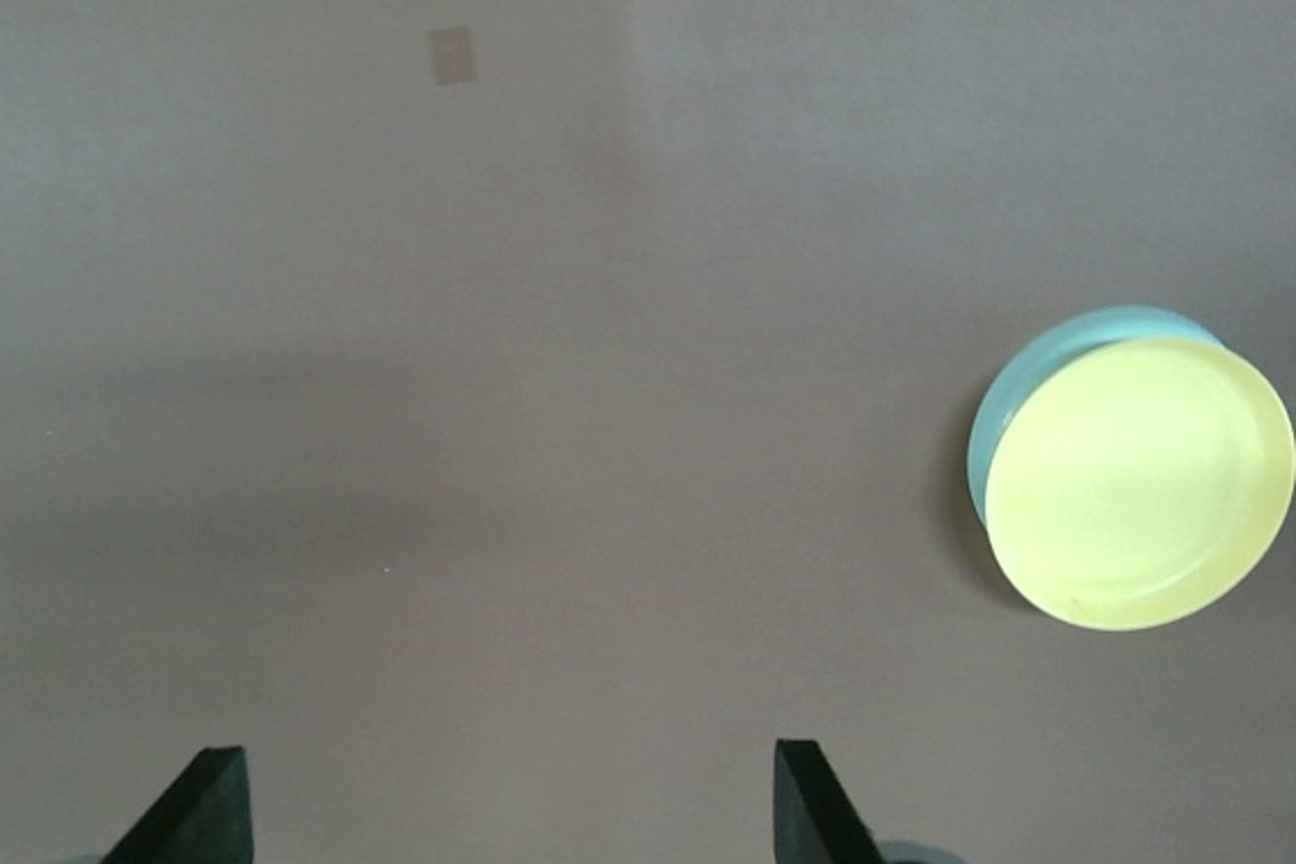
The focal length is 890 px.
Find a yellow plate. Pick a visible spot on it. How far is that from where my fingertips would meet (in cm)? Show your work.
Where the fingertips would meet: at (516, 758), depth ≈ 16.4 cm
Yellow plate: at (1141, 476), depth ≈ 54.4 cm
Ahead = object depth − fingertip depth = 54.4 − 16.4 = 38.0 cm
Right of the fingertips ≈ 36.4 cm
Down from the fingertips ≈ -2.9 cm
Distance = √(ahead² + right² + down²) = √(38.0² + 36.4² + (-2.9)²) = 52.7 cm
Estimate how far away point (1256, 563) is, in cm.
57.9
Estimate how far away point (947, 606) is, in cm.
58.5
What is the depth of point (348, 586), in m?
0.582
